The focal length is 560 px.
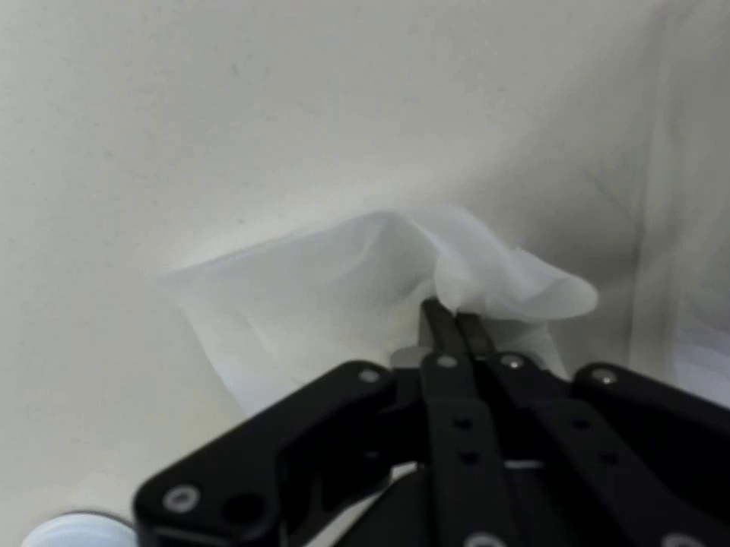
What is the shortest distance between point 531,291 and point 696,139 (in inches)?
2.41

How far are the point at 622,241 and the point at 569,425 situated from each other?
0.088 metres

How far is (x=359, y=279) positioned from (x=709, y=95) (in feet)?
0.355

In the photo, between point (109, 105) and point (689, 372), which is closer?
point (109, 105)

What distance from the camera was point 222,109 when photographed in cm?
15.1

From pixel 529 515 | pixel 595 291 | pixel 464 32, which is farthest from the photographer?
pixel 595 291

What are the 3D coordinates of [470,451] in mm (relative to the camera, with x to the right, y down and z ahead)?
(17, 29, 91)

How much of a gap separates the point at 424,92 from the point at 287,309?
0.075 m

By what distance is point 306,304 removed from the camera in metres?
0.170

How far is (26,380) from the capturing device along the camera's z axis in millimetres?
174

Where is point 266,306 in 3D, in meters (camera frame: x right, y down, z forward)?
(-0.030, 0.010, 0.170)

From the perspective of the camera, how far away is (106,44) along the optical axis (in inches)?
5.71

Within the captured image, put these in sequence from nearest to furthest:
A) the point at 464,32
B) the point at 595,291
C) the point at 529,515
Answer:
1. the point at 529,515
2. the point at 464,32
3. the point at 595,291

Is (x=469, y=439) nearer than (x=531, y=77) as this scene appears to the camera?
Yes

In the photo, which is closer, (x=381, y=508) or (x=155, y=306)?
(x=381, y=508)

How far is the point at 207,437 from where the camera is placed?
0.601 feet

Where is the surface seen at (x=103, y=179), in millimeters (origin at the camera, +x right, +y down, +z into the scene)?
(-74, -27, 156)

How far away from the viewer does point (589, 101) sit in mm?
155

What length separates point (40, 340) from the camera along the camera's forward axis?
17.0 cm

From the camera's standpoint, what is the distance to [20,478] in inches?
7.30

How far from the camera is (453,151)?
15.8 centimetres

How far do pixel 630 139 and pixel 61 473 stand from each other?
0.208 metres
